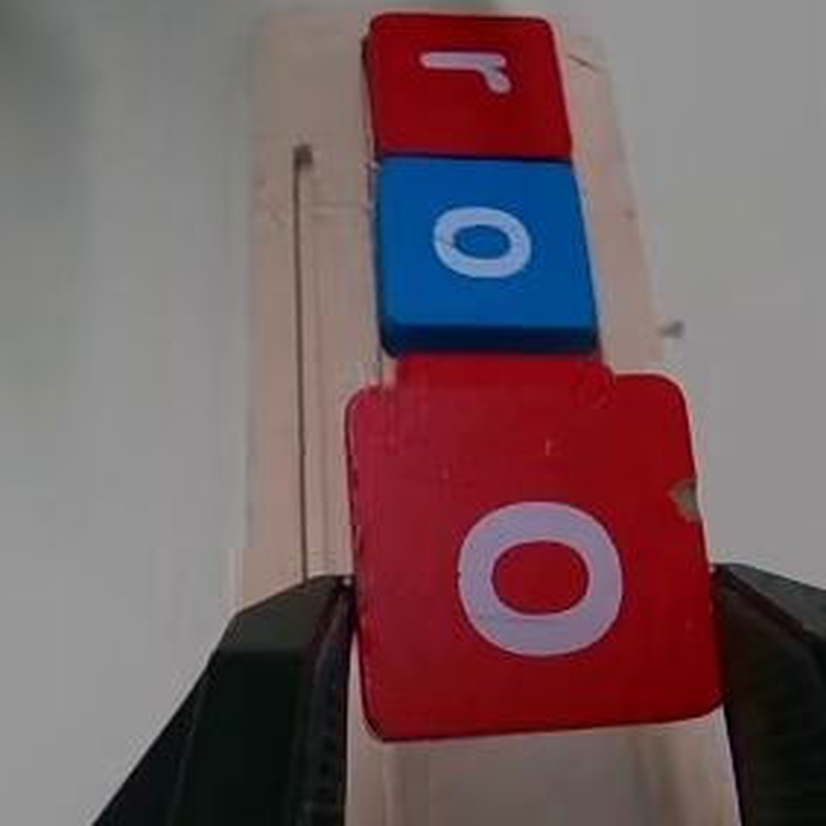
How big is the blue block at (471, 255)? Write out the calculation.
Real span ≈ 3.1 cm
Edges: (377, 257), (587, 253)
Span in pixels = sqrt((587 - 377)^2 + (257 - 253)^2) = 210 px
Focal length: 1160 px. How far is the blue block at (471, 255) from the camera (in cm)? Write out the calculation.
Distance = focal length * real span / span in pixels = 1160 * 3.1 / 210 = 17.1 cm
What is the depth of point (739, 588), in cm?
9.6
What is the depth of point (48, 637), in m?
0.153
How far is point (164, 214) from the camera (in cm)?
18.3
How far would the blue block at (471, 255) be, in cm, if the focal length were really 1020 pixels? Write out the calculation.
Distance = focal length * real span / span in pixels = 1020 * 3.1 / 210 = 15.1 cm
